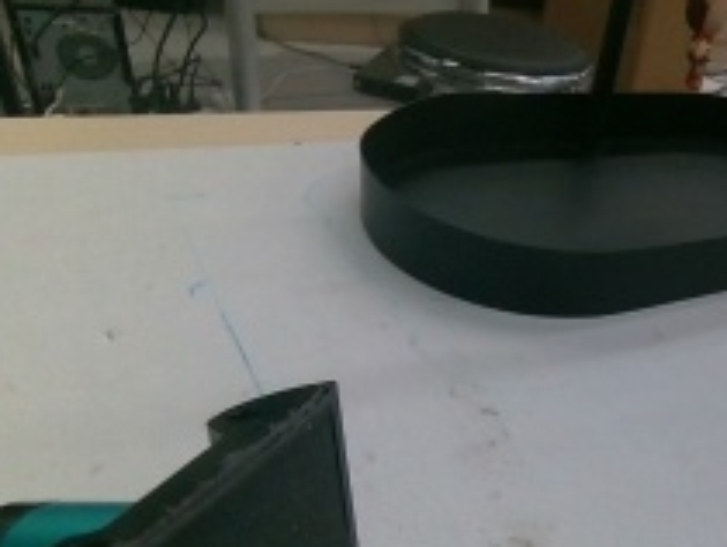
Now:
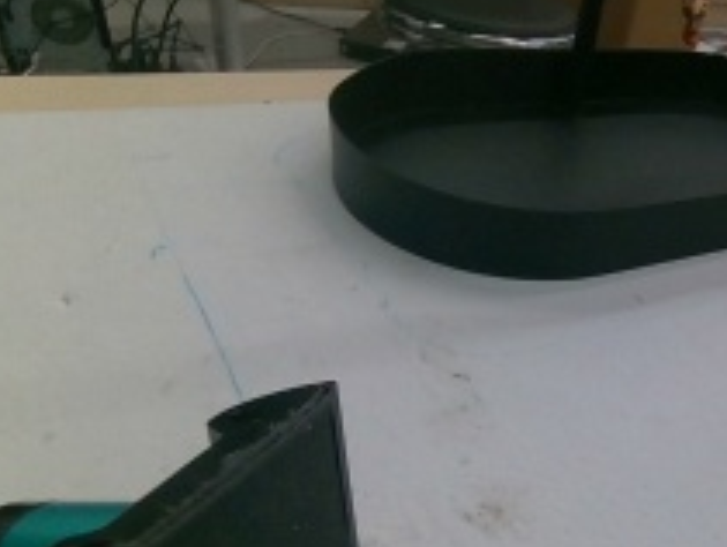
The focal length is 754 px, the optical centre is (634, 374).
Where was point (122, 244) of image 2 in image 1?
[162, 281]
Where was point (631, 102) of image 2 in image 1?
[647, 142]
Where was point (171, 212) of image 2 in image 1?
[207, 250]
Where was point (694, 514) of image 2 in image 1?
out of view
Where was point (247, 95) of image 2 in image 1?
[277, 135]
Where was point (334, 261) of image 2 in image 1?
[364, 298]
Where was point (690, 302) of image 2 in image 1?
[709, 339]
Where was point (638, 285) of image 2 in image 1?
[658, 322]
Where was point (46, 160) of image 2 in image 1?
[88, 200]
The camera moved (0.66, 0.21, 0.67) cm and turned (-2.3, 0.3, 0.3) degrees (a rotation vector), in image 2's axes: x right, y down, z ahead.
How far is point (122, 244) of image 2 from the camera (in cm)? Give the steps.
Same point in image 1: (162, 281)
Lens distortion: small
Without the rotation = (162, 281) rotated by (2.3, -0.3, -0.3) degrees = (153, 252)
Shift in x = 153 − 122 = 31 px
Pixels from centre = 153 − 634 = -481 px
Depth = (focal length × move right − pixels from centre × move ahead) / shift = (754 × 0.66 − (-481) × 0.67) / 31 = (497.64 − (-322.27)) / 31 = 819.91 / 31 = 26.4 cm
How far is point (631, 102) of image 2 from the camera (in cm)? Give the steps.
Same point in image 1: (647, 142)
Lens distortion: small
Without the rotation = (647, 142) rotated by (2.3, -0.3, -0.3) degrees = (642, 108)
Shift in x = 642 − 631 = 11 px
Pixels from centre = 642 − 634 = 8 px
Depth = (focal length × move right − pixels from centre × move ahead) / shift = (754 × 0.66 − 8 × 0.67) / 11 = (497.64 − 5.36) / 11 = 492.28 / 11 = 44.8 cm
